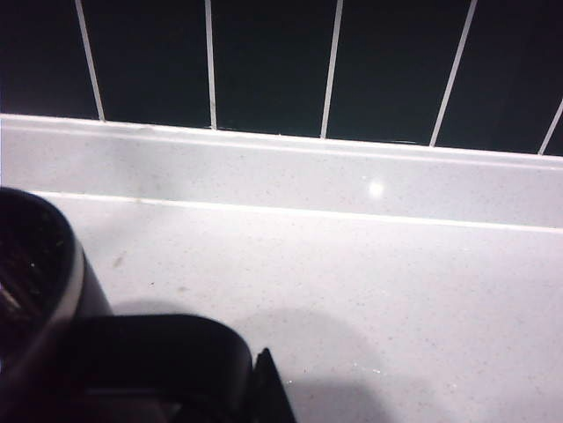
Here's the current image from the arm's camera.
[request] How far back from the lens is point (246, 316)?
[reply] Approximately 8.7 inches.
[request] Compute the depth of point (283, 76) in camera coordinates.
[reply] Its depth is about 10.2 inches.
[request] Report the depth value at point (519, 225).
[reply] I'd say 11.9 inches.
